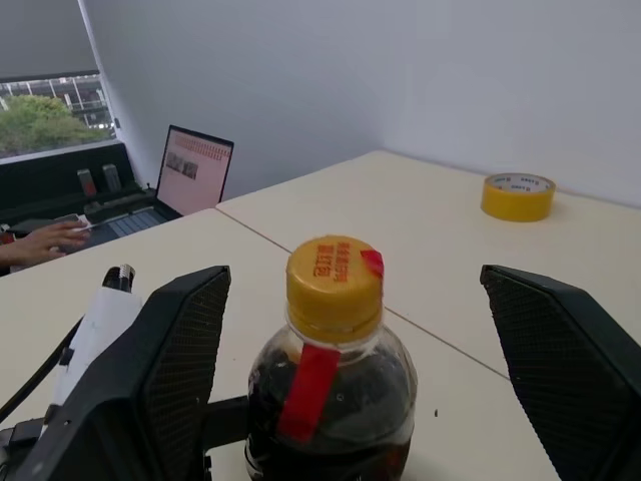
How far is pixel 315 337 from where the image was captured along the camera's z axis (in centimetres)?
10.9

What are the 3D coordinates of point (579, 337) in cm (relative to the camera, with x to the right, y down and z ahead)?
(4.5, 1.6, 6.7)

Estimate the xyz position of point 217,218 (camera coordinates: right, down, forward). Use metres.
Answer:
(-0.151, -0.037, 0.608)

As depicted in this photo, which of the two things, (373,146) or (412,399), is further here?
(373,146)

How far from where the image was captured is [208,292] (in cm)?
8.9

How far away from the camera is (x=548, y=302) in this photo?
75 millimetres

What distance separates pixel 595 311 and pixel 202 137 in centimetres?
93.8

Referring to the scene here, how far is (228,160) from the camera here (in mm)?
870

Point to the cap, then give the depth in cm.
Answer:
(333,284), 10.1 cm

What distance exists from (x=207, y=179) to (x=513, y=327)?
2.870 ft

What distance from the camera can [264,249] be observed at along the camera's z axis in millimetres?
510

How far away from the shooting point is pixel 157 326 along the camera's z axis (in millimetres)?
68

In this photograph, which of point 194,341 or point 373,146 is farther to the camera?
point 373,146

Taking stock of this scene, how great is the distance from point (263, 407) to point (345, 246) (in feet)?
0.198

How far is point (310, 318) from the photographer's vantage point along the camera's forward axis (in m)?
0.105

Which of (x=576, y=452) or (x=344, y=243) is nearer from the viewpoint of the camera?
(x=576, y=452)

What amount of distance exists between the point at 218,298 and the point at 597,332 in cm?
7.7

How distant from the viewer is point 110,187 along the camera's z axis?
167.0cm
